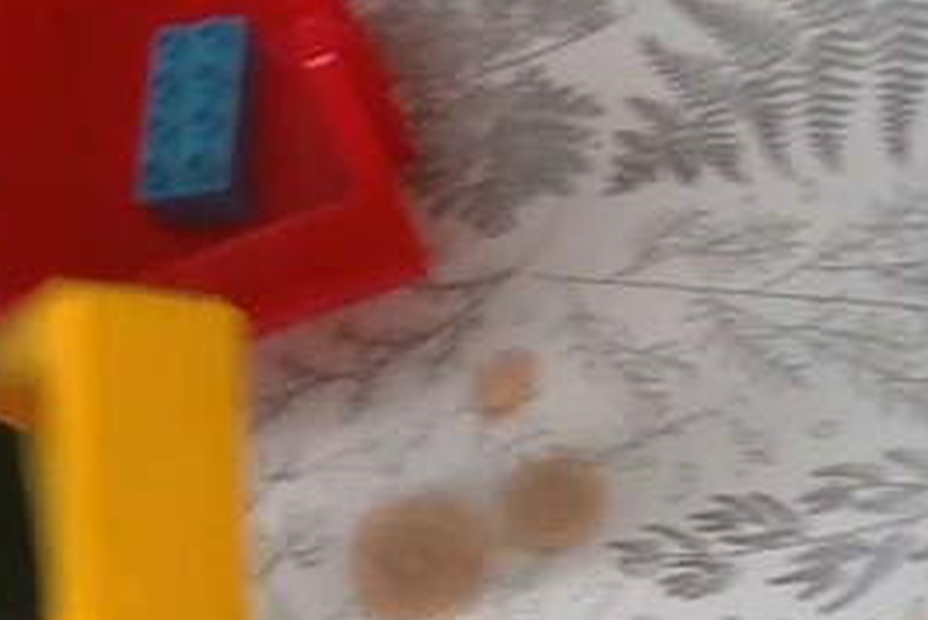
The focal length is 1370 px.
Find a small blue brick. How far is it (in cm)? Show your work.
Location: (194, 169)
Endpoints: (193, 226), (198, 26)
Size in pixels = sqrt((198 - 193)^2 + (226 - 26)^2) = 200 px
True size ≈ 6.6 cm
Depth = focal length * true size / size in pixels = 1370 * 6.6 / 200 = 45.2 cm
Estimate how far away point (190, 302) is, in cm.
23.6
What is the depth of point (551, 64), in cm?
41.9
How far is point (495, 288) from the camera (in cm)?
39.9
